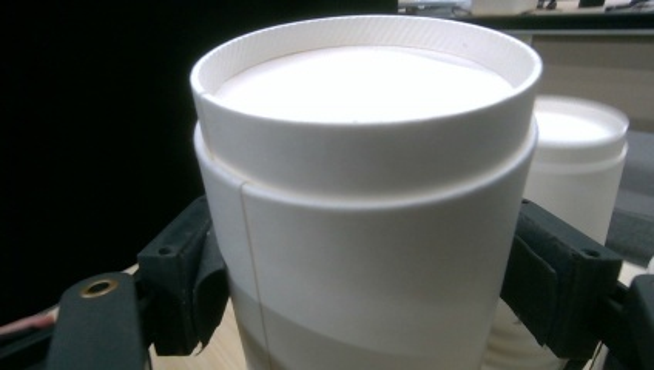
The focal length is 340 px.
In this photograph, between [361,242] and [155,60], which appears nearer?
[361,242]

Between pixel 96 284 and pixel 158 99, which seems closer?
pixel 96 284

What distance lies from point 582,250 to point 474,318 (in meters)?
0.025

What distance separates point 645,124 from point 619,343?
5.087ft

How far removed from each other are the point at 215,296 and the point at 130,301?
0.056ft

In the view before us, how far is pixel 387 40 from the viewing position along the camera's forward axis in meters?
0.089

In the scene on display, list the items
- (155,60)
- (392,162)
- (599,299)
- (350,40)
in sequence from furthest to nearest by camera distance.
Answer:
(155,60) → (350,40) → (599,299) → (392,162)

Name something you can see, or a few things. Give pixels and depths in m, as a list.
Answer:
- cup [363, 201]: 0.047 m

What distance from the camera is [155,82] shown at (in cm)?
45.3

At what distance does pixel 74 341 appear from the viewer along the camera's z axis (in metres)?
0.051

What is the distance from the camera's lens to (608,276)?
0.064 metres

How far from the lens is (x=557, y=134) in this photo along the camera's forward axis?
144 millimetres

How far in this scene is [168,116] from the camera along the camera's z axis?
48.1 centimetres

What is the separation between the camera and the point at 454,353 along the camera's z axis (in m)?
0.068

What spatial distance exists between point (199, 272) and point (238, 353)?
1.025 ft

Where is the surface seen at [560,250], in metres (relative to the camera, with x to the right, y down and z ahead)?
(0.047, 0.013, 0.067)

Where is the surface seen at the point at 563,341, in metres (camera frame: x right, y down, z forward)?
(0.049, 0.032, 0.069)

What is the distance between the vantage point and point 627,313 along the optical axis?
0.202ft
